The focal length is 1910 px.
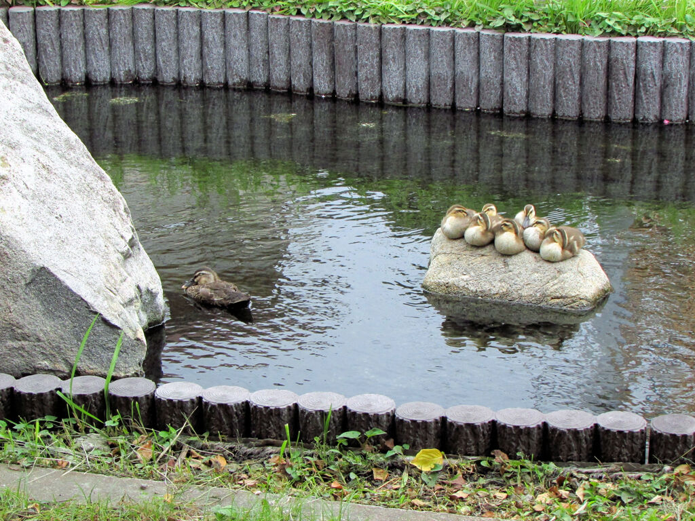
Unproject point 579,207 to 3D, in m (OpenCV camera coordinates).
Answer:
(2.22, -0.50, 18.25)

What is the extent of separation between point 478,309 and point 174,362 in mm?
2814

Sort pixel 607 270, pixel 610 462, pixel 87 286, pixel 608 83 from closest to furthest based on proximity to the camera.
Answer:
pixel 610 462
pixel 87 286
pixel 607 270
pixel 608 83

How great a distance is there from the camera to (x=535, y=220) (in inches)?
591

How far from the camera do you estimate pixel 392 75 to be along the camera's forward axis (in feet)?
86.2

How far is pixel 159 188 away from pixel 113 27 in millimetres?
9652

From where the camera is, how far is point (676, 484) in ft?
29.9

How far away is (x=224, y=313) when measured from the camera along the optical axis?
45.6 feet

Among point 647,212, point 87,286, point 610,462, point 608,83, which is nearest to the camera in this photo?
point 610,462

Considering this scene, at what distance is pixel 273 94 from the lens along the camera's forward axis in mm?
28125

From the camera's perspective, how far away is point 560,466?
380 inches

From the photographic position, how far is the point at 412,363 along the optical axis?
12.3 metres

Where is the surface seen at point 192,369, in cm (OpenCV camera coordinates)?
(-99, 69, 1217)

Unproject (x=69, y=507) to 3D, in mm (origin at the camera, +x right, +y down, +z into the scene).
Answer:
(-1207, 1071, 8289)

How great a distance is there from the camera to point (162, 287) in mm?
14695

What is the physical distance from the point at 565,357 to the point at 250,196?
23.4ft

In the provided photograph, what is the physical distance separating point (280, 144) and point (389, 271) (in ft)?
26.3

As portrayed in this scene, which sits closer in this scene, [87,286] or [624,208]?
[87,286]

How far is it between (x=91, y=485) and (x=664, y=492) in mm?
2668

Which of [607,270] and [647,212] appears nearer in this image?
[607,270]

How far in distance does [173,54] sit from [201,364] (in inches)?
674

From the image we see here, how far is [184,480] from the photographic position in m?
9.13

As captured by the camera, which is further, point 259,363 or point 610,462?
point 259,363
